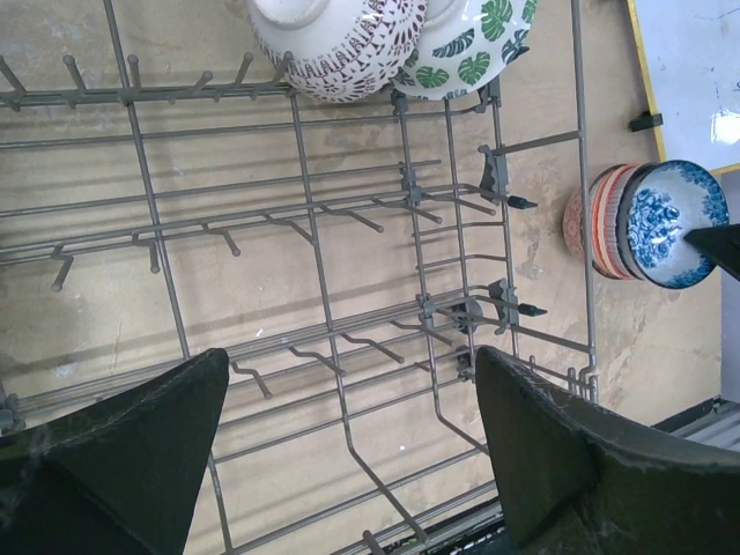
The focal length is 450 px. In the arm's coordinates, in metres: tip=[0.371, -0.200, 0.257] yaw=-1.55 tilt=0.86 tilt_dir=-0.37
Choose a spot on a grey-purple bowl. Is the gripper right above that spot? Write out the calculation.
Grey-purple bowl: pixel (348, 47)
Spot straight below the gripper: (243, 298)
Gap right in the picture: about 0.037 m
Gap up in the picture: about 0.147 m
Picture right, in the arm's axes = (cos(yaw), sin(yaw)) = (cos(-1.55), sin(-1.55)) = (0.021, -1.000)
Picture up, in the arm's axes = (-sin(yaw), cos(yaw)) = (1.000, 0.021)
Move = gap right * picture right + gap up * picture up = 0.037 * (0.021, -1.000) + 0.147 * (1.000, 0.021) = (0.148, -0.034) m
Goal = tip + move = (0.371, -0.200) + (0.148, -0.034) = (0.519, -0.234) m
Distance to move = sqrt(0.148^2 + (-0.034)^2) = 0.152 m
Lined up (within 0.02 m)? 0.152 >= 0.02, so no
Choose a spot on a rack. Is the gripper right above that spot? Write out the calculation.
Rack: pixel (325, 266)
Spot straight below the gripper: (243, 298)
Gap right in the picture: about 0.070 m
Gap up in the picture: about 0.026 m
Picture right, in the arm's axes = (cos(yaw), sin(yaw)) = (cos(-1.55), sin(-1.55)) = (0.021, -1.000)
Picture up, in the arm's axes = (-sin(yaw), cos(yaw)) = (1.000, 0.021)
Move = gap right * picture right + gap up * picture up = 0.070 * (0.021, -1.000) + 0.026 * (1.000, 0.021) = (0.027, -0.069) m
Goal = tip + move = (0.371, -0.200) + (0.027, -0.069) = (0.398, -0.269) m
Distance to move = sqrt(0.027^2 + (-0.069)^2) = 0.074 m
Lined up (within 0.02 m)? 0.074 >= 0.02, so no
